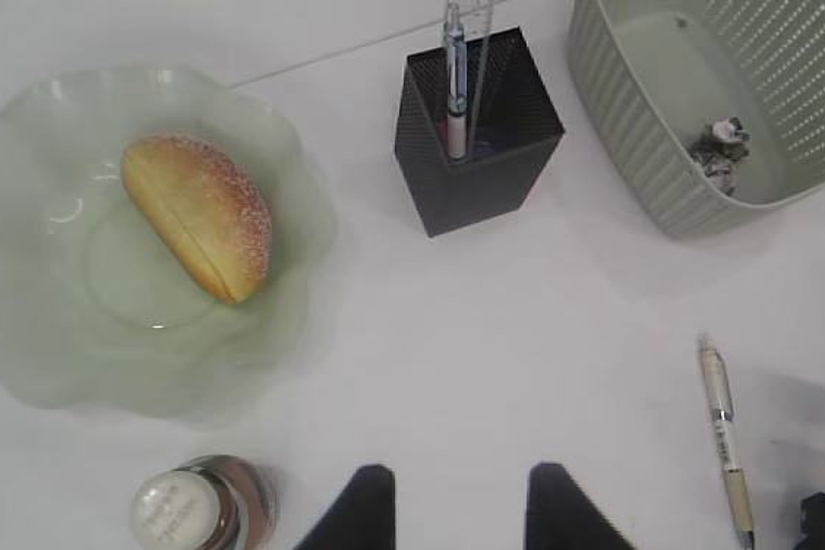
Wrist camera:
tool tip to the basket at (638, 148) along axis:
15.1 in
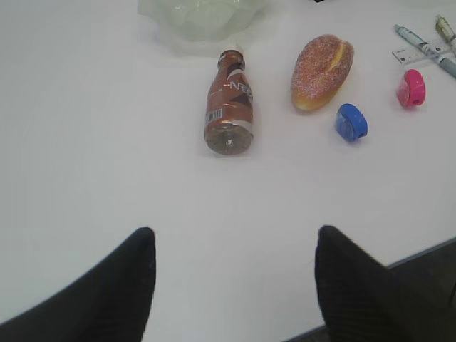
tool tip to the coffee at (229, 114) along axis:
11.1 in
